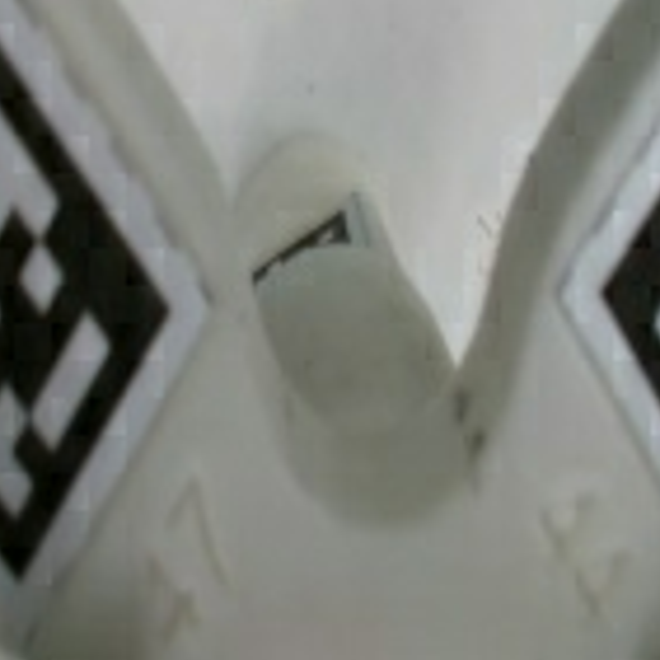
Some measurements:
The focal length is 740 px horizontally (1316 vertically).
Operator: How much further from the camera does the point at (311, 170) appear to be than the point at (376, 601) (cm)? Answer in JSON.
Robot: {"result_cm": 9.1}
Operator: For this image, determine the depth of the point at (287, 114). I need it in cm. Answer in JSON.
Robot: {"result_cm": 16.3}
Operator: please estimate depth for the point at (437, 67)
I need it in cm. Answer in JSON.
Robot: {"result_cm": 16.5}
